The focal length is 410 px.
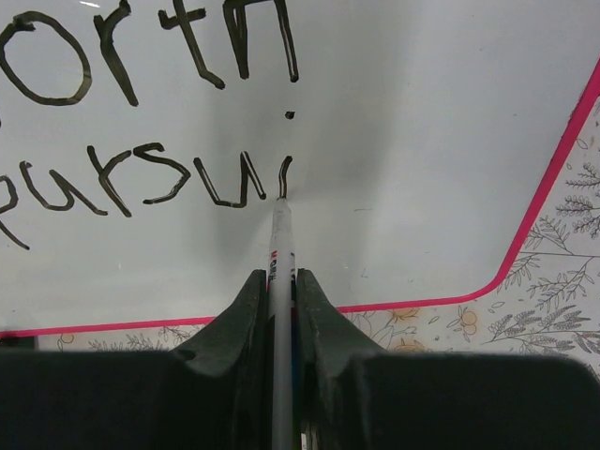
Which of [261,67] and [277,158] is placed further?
[277,158]

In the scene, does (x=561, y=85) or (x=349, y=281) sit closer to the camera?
(x=561, y=85)

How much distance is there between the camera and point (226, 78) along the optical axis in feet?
0.48

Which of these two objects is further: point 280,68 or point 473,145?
point 473,145

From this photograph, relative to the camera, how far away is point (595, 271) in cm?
28.4

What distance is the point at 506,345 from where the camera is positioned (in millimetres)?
283

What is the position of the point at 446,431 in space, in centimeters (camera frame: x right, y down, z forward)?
(1.1, 1.6, 3.1)

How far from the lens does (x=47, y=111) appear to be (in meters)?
0.15

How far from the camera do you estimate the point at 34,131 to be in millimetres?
154

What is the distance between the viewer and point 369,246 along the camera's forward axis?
217 millimetres

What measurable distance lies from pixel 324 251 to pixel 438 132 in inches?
3.29

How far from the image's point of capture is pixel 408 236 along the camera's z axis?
21.3cm

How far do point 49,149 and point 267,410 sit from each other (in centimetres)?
13.9

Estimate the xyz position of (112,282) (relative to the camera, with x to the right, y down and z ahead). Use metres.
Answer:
(-0.105, 0.032, 0.222)

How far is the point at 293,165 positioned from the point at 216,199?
0.04m

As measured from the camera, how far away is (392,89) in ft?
0.51

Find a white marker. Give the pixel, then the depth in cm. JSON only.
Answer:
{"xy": [280, 272], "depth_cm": 13.0}
